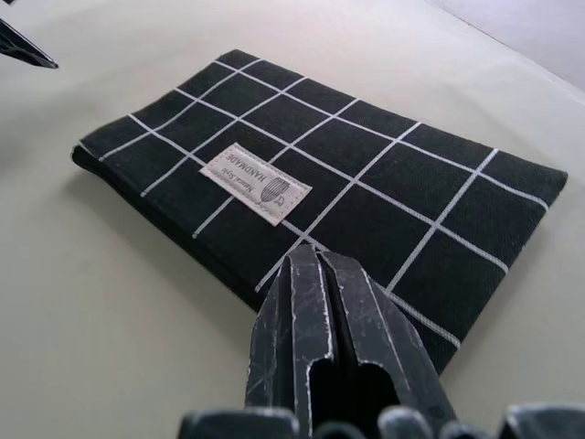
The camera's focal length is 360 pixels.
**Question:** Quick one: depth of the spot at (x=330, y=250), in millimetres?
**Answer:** 139

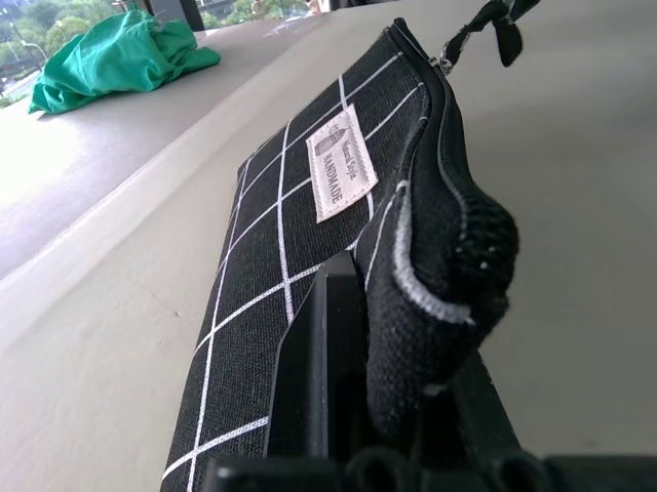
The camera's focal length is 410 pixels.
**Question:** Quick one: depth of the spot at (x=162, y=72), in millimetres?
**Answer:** 444

